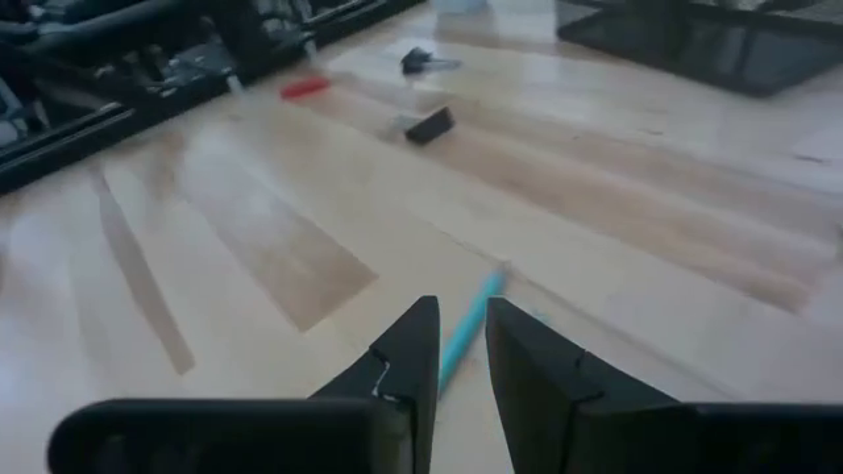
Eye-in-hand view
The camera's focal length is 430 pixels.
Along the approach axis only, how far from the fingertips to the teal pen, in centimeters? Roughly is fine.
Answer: 6 cm
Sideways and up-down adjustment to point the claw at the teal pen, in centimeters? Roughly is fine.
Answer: right by 1 cm / down by 4 cm
